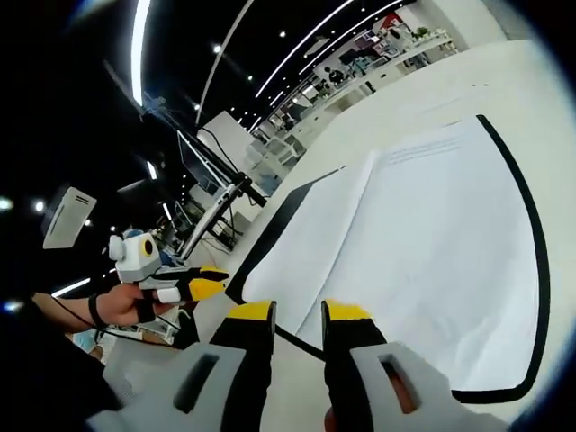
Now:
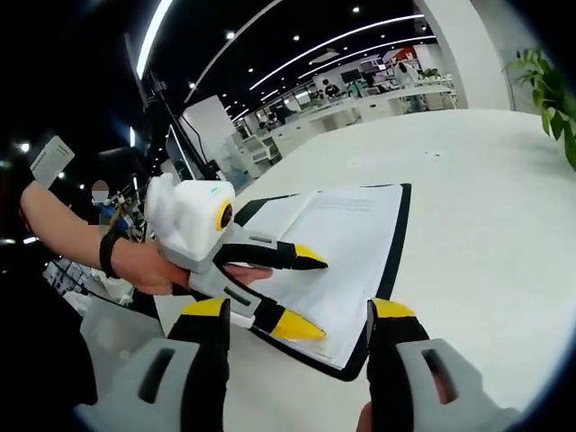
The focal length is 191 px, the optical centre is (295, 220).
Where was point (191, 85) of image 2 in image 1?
[196, 106]
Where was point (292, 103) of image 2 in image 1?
[300, 100]
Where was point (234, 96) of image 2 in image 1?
[243, 108]
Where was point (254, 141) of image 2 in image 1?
[276, 143]
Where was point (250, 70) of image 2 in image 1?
[250, 78]
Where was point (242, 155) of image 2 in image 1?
[268, 160]
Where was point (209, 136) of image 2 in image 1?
[230, 150]
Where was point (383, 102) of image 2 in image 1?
[392, 69]
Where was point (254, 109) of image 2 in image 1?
[266, 116]
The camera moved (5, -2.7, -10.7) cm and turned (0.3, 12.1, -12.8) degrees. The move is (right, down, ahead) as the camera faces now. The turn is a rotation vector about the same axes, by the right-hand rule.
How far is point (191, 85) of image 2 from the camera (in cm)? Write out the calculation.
In image 1: (196, 106)
Lens distortion: too large to triangulate
Depth by eye ≈ 277.7 cm
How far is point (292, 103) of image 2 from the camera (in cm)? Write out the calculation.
In image 1: (300, 100)
Lens distortion: too large to triangulate
Depth by eye ≈ 497.4 cm
